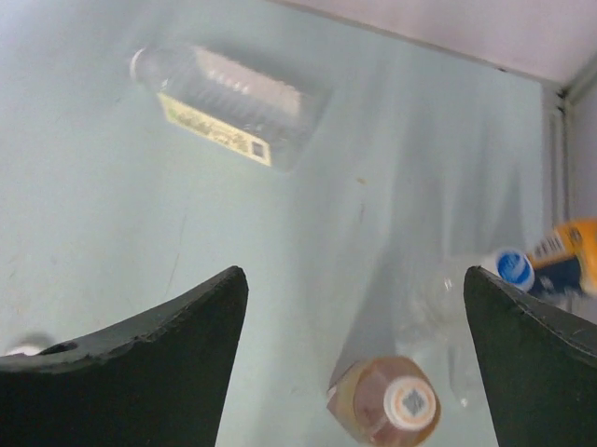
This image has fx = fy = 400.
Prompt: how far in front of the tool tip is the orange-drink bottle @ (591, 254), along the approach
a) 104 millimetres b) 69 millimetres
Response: a)

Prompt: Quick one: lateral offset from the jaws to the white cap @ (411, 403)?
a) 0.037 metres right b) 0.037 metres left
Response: a)

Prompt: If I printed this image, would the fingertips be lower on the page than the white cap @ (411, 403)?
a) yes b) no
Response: b)

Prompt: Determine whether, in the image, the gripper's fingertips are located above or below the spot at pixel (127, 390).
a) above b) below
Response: a)

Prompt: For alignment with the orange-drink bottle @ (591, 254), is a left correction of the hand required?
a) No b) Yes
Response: a)

